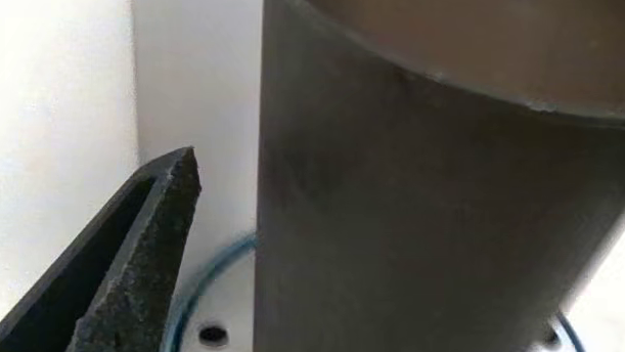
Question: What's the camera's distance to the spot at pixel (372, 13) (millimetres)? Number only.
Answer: 142

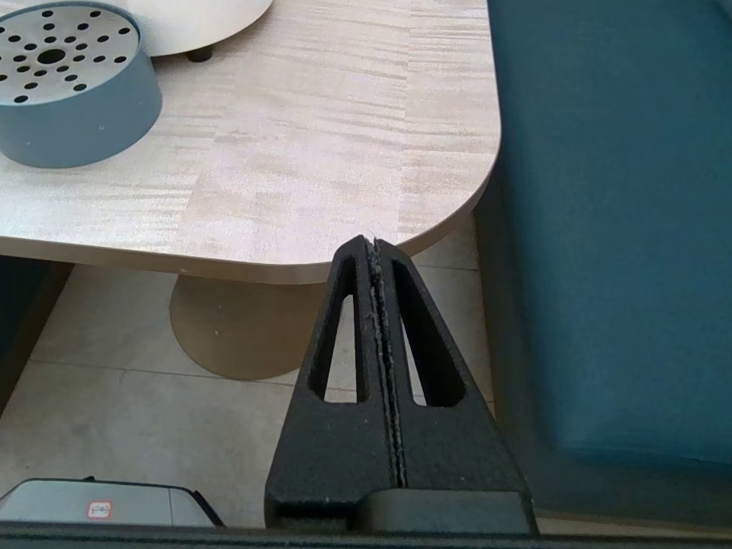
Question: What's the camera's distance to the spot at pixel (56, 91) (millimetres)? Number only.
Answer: 280

